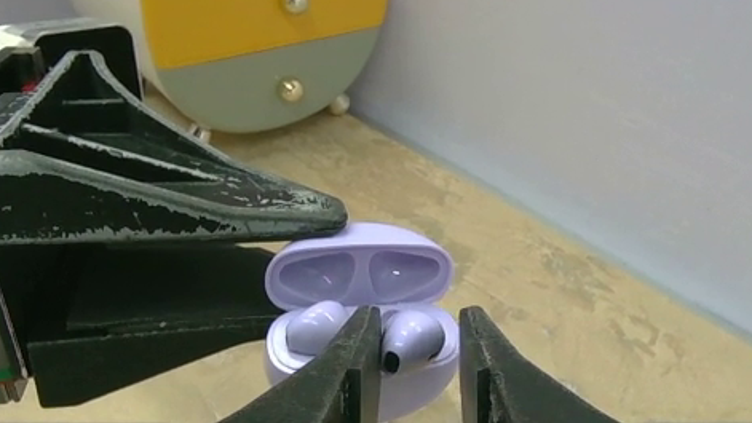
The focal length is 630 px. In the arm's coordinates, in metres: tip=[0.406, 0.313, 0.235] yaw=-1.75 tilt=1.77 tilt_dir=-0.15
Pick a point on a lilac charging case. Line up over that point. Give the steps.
Lilac charging case: at (387, 267)
Spot straight below the gripper: (418, 321)
Gap right in the picture ~ -0.008 m
Gap up in the picture ~ 0.018 m
Picture right, in the arm's axes = (cos(yaw), sin(yaw)) = (cos(-1.75), sin(-1.75)) = (-0.178, -0.984)
Picture up, in the arm's axes = (-sin(yaw), cos(yaw)) = (0.984, -0.178)
Move = gap right * picture right + gap up * picture up = -0.008 * (-0.178, -0.984) + 0.018 * (0.984, -0.178) = (0.019, 0.005) m
Target = tip + move = (0.406, 0.313) + (0.019, 0.005) = (0.425, 0.318) m
Distance to move = sqrt(0.019**2 + 0.005**2) = 0.01965 m
Already lined up (within 0.02 m)? 0.01965 < 0.02, so yes
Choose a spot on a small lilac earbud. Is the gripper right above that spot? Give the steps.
Small lilac earbud: at (312, 331)
Spot straight below the gripper: (418, 321)
Gap right in the picture ~ -0.025 m
Gap up in the picture ~ -0.003 m
Picture right, in the arm's axes = (cos(yaw), sin(yaw)) = (cos(-1.75), sin(-1.75)) = (-0.178, -0.984)
Picture up, in the arm's axes = (-sin(yaw), cos(yaw)) = (0.984, -0.178)
Move = gap right * picture right + gap up * picture up = -0.025 * (-0.178, -0.984) + (-0.003) * (0.984, -0.178) = (0.001, 0.025) m
Target = tip + move = (0.406, 0.313) + (0.001, 0.025) = (0.407, 0.338) m
Distance to move = sqrt(0.001**2 + 0.025**2) = 0.025 m
Lined up (within 0.02 m)? 0.025 >= 0.02, so no
